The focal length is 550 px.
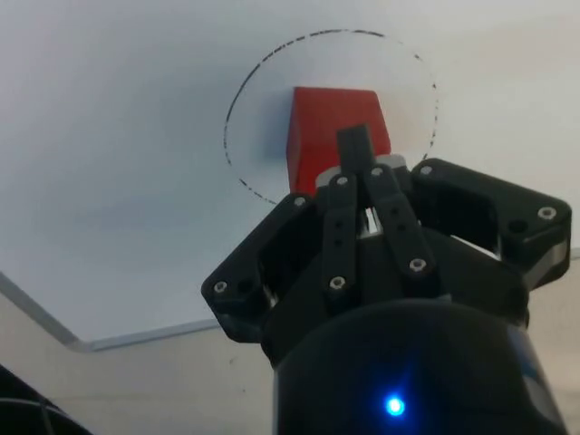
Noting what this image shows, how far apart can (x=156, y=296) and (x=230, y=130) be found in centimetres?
19.7

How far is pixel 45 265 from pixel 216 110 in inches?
7.90

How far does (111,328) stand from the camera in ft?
1.648

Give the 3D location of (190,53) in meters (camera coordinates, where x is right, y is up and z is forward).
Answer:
(-0.053, 0.091, 0.290)

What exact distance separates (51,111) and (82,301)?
20.2cm

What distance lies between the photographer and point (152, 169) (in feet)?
1.152

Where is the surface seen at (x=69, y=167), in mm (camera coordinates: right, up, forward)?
(-138, 37, 346)

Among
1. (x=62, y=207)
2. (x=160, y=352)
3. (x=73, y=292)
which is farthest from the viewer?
(x=160, y=352)

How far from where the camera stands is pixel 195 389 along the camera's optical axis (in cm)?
61.4

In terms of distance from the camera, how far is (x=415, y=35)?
0.960 ft

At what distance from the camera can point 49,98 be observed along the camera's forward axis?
306mm

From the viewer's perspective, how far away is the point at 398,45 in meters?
0.296

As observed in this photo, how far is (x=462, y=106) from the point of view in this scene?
1.091ft

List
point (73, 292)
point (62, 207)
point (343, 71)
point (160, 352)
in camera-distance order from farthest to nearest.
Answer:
point (160, 352) → point (73, 292) → point (62, 207) → point (343, 71)

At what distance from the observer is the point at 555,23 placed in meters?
0.294

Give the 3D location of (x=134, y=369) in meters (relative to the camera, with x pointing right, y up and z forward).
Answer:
(-0.161, -0.146, 0.568)

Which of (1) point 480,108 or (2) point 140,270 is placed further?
(2) point 140,270

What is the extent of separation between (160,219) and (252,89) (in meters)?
0.129

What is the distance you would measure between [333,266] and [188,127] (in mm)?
211

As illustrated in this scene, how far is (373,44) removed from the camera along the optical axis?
295 mm

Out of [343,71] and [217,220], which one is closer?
[343,71]

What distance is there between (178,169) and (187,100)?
55mm

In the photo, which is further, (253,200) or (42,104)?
(253,200)
